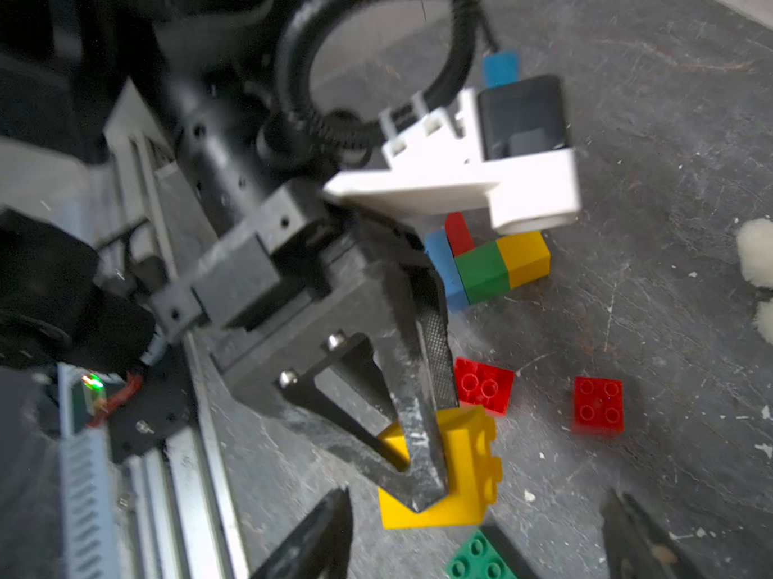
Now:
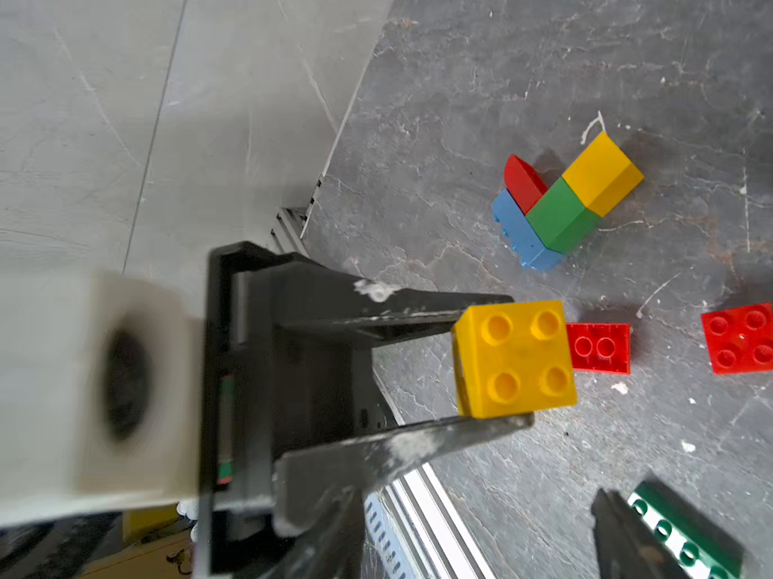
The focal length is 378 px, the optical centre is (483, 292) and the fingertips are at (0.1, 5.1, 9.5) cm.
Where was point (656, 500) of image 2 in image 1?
[492, 543]
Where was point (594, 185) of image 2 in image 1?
[517, 258]
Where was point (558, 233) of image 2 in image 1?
[478, 282]
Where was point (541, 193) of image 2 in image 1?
[472, 247]
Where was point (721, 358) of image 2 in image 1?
[583, 411]
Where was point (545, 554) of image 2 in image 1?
out of view
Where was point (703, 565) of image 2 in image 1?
out of view
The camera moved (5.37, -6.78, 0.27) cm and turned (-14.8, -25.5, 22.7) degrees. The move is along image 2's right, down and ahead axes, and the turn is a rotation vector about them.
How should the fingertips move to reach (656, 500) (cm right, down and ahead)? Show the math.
Same point in image 1: (492, 543)
Lens distortion: small
Corrected for the turn = (492, 543) rotated by (14.8, 25.5, -22.7) degrees = (744, 394)
Shift in y = 394 - 500 = -106 px
Pixels from centre = 394 - 292 = 102 px
Depth = (focal length · move down - pixels from centre · move ahead) / shift = (378 · (-6.78) - 102 · 0.27) / (-106) = (-2562.84 - 27.54) / (-106) = -2590.38 / (-106) = 24.4 cm
Right of the camera ≈ 11.2 cm
Down from the camera ≈ 12.5 cm
From the fingertips = (right, down, depth) - fingertips = (11.2, 12.5, 24.4) - (0.1, 5.1, 9.5) = (11.1, 7.4, 14.9) cm
Between the fingers? no
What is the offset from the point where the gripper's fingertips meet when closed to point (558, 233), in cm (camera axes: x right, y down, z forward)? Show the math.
Same point in image 1: (478, 282)
Lens distortion: small
Corrected for the turn = (478, 282) rotated by (14.8, 25.5, -22.7) degrees = (631, 143)
Shift in y = 143 - 233 = -90 px
Pixels from centre = 143 - 292 = -149 px
Depth = (focal length · move down - pixels from centre · move ahead) / shift = (378 · (-6.78) - (-149) · 0.27) / (-90) = (-2562.84 - (-40.23)) / (-90) = -2522.61 / (-90) = 28.0 cm
Right of the camera ≈ 5.5 cm
Down from the camera ≈ -4.1 cm
From the fingertips = (right, down, depth) - fingertips = (5.5, -4.1, 28.0) - (0.1, 5.1, 9.5) = (5.4, -9.2, 18.5) cm
Between the fingers? no
